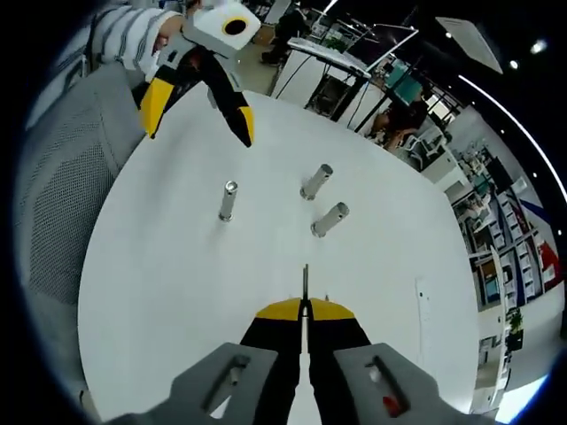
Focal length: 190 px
| the spot at 239,326 z-depth | 172 millimetres |
| range to the spot at 317,276 | 242 millimetres |
| Distance (the spot at 267,132, the spot at 425,175) | 3420 millimetres |
| the spot at 397,346 camera range | 233 millimetres |
| deeper object, the spot at 267,132 vs the spot at 337,130 | the spot at 337,130 |
| closest to lens, the spot at 425,175 or the spot at 306,67 | the spot at 306,67 |
| line length the spot at 397,346 to the spot at 317,276 | 208 millimetres |
